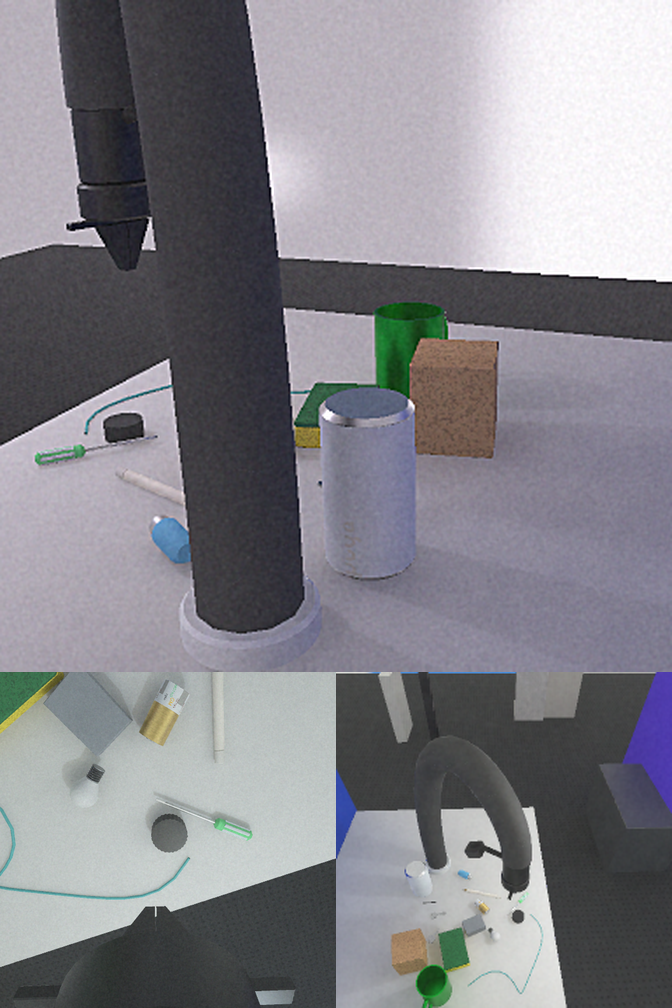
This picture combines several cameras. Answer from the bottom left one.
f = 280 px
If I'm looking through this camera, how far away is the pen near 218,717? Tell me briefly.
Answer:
267 millimetres, roughly.
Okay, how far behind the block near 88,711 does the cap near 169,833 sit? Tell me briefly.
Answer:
Roughly 55 millimetres farther from the camera.
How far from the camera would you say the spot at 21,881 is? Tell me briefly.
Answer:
The camera is 338 millimetres from the spot at 21,881.
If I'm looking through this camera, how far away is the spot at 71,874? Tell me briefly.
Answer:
Estimated at 336 millimetres.
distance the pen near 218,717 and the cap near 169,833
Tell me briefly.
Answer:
They're about 122 millimetres apart.
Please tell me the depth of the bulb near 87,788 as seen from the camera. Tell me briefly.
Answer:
I'd estimate 273 millimetres.
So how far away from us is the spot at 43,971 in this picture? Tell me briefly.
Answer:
Roughly 1524 millimetres.
